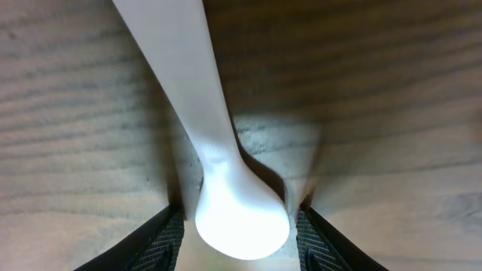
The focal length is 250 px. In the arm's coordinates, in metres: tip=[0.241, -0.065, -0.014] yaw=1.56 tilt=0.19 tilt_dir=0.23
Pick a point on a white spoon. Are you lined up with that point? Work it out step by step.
White spoon: at (242, 214)
Going straight down, the gripper lands at: (238, 224)
Offset right in the image ≈ 0.001 m
Offset up in the image ≈ 0.011 m
Image right, in the arm's axes = (cos(yaw), sin(yaw)) = (cos(1.56), sin(1.56)) = (0.011, 1.000)
Image up, in the arm's axes = (-sin(yaw), cos(yaw)) = (-1.000, 0.011)
Move = offset right * image right + offset up * image up = 0.001 * (0.011, 1.000) + 0.011 * (-1.000, 0.011) = (-0.011, 0.001) m
Goal = tip + move = (0.241, -0.065) + (-0.011, 0.001) = (0.230, -0.064) m
Distance to move = sqrt((-0.011)^2 + 0.001^2) = 0.011 m
Lined up (within 0.02 m)? 0.011 < 0.02, so yes
